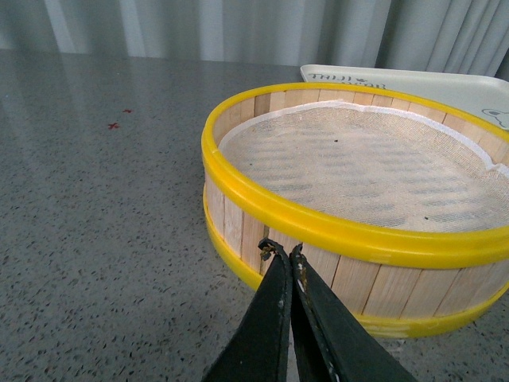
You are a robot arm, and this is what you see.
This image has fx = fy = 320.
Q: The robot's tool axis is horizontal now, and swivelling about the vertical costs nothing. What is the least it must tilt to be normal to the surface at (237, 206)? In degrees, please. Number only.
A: 8
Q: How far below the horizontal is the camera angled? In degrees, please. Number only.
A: 34
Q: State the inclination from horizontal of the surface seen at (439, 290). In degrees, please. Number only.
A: 90
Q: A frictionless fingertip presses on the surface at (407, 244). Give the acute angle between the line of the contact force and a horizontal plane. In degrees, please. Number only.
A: 26
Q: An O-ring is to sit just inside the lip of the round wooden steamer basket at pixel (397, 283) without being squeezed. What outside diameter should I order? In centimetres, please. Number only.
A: 21.6
